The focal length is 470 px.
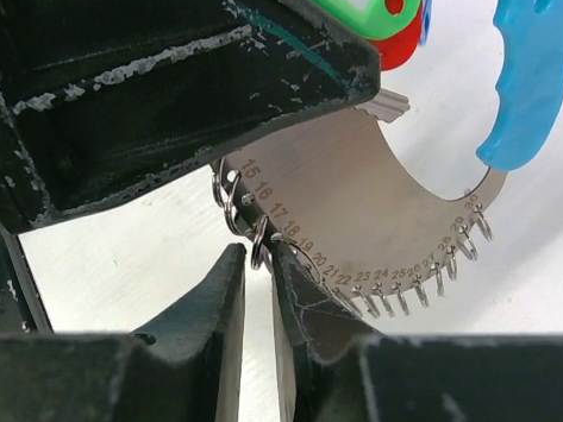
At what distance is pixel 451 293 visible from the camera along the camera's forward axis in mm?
236

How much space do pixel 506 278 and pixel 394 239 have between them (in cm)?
9.6

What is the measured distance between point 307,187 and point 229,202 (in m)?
0.025

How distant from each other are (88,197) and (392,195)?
0.343ft

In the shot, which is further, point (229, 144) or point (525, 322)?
point (525, 322)

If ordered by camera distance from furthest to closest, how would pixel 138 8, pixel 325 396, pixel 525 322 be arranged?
pixel 525 322 > pixel 138 8 > pixel 325 396

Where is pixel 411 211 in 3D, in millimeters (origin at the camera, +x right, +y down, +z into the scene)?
(46, 0, 167)

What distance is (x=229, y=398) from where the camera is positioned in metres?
0.073

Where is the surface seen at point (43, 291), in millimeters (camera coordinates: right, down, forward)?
(-161, 55, 309)

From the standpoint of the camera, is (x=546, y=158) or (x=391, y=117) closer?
(x=391, y=117)

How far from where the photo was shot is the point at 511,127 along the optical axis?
0.517ft

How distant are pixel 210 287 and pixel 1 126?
0.053m

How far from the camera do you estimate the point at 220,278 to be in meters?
0.108

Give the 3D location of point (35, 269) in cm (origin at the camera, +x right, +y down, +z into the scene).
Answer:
(-17.2, 4.1, 31.7)

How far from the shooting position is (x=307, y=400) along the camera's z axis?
0.051m

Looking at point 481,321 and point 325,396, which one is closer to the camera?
point 325,396

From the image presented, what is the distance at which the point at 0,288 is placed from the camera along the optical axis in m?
0.318

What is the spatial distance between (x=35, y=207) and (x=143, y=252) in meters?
0.223

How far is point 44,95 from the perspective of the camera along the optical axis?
75 millimetres

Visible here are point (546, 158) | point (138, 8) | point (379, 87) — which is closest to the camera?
point (138, 8)

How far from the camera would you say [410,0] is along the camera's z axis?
4.13 inches

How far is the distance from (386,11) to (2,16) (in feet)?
0.251

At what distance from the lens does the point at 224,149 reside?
9.9 centimetres
